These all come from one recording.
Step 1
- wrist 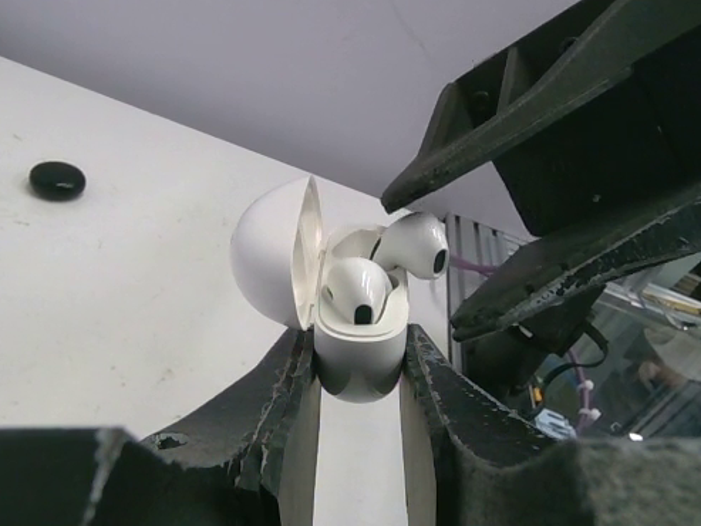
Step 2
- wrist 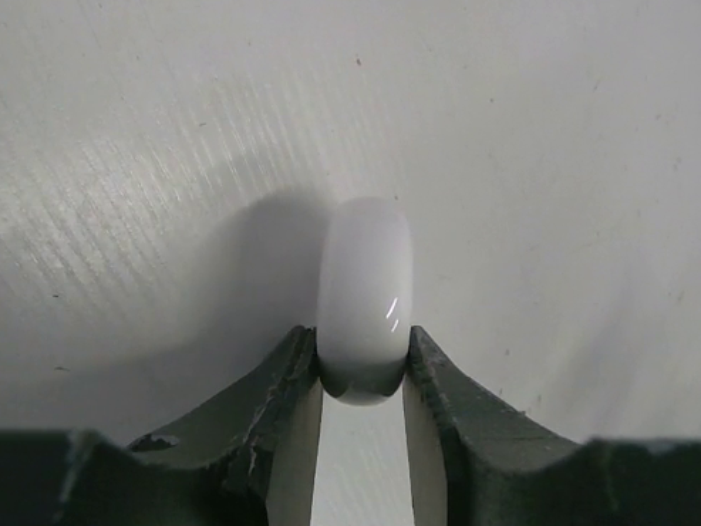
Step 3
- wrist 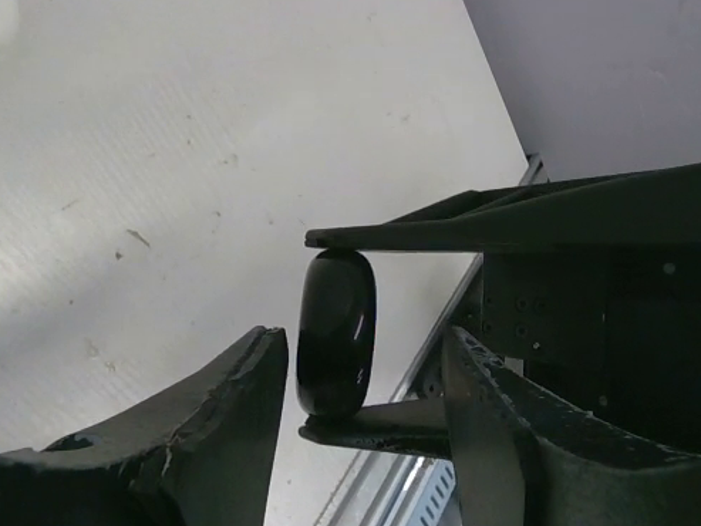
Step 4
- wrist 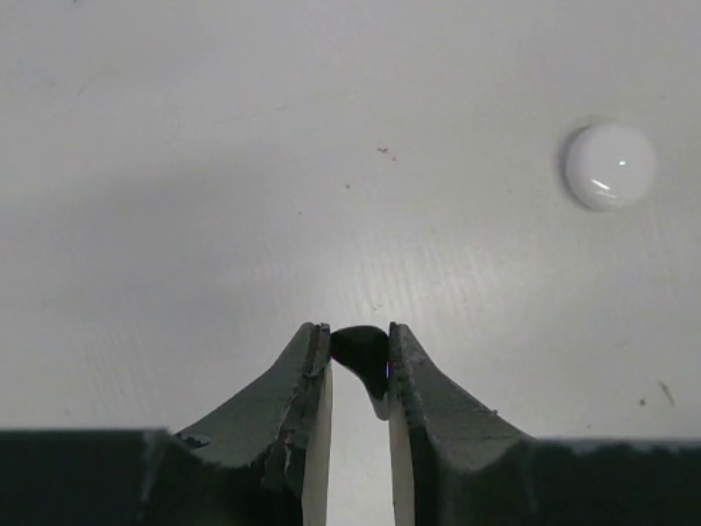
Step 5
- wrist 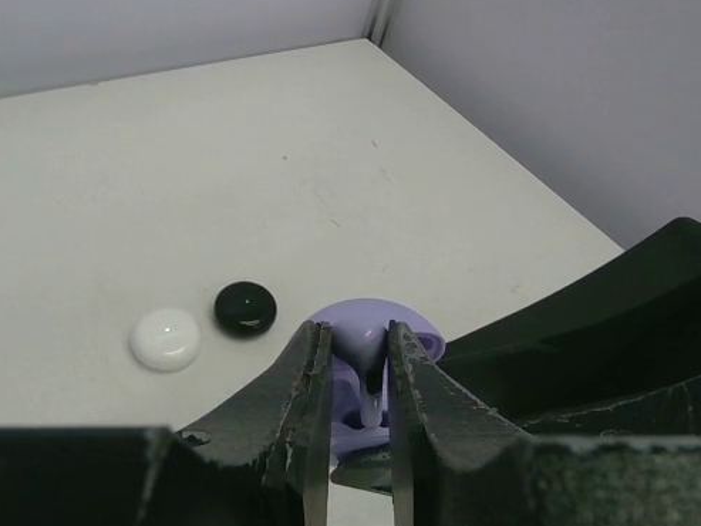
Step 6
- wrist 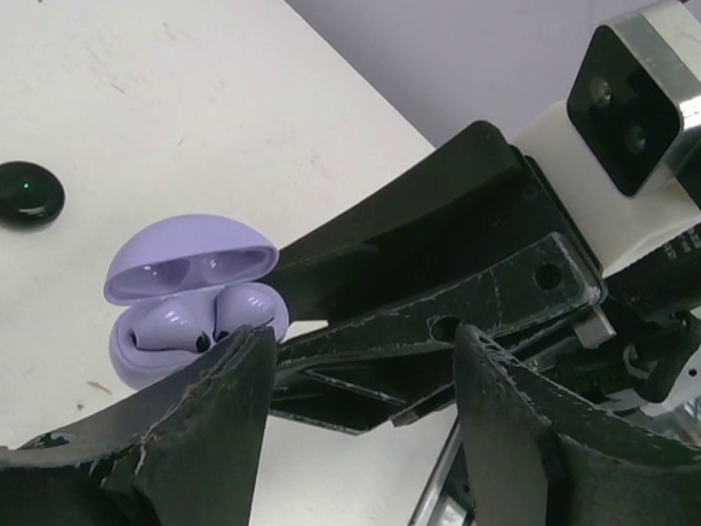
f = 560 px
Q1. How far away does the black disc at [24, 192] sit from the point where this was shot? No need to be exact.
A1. approximately 15 in

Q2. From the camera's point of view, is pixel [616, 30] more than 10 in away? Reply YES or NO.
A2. NO

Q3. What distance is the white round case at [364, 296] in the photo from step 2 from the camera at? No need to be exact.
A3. approximately 4 in

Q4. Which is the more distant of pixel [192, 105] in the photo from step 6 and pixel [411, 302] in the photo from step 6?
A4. pixel [192, 105] in the photo from step 6

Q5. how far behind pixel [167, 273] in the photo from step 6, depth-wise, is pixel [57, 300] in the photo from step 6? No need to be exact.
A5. approximately 9 in

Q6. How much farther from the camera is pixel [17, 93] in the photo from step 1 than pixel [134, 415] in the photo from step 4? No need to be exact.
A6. 15 in

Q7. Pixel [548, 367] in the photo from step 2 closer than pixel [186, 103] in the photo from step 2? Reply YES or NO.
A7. NO

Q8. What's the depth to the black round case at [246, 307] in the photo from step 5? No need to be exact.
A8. approximately 17 in

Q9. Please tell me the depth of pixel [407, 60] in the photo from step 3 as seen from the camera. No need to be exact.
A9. approximately 21 in

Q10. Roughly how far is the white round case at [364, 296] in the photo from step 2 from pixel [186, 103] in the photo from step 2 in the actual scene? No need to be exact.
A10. approximately 2 in

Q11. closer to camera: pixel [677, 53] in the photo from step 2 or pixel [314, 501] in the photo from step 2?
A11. pixel [314, 501] in the photo from step 2

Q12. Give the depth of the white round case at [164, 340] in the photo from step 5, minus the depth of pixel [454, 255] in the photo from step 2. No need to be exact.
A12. 8 in

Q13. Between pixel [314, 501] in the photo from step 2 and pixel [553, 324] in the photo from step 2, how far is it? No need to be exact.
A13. approximately 6 in

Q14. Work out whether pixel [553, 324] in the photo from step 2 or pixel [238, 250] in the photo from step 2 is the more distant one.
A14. pixel [553, 324] in the photo from step 2

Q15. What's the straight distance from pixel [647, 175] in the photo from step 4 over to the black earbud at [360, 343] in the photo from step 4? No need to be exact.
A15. approximately 9 in

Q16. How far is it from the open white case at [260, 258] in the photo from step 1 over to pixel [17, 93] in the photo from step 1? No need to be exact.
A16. approximately 27 in

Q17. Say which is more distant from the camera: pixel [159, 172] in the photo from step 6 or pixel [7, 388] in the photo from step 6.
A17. pixel [159, 172] in the photo from step 6

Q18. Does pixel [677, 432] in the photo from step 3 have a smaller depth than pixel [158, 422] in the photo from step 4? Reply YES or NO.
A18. YES

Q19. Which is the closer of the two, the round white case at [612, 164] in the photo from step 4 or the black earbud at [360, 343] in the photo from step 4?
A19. the black earbud

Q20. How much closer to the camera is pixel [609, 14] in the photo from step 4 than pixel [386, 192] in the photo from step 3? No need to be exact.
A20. 7 in

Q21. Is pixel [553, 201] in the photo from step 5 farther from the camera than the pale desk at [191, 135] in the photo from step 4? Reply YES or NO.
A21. YES

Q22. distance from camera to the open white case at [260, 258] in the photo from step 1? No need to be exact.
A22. approximately 5 in

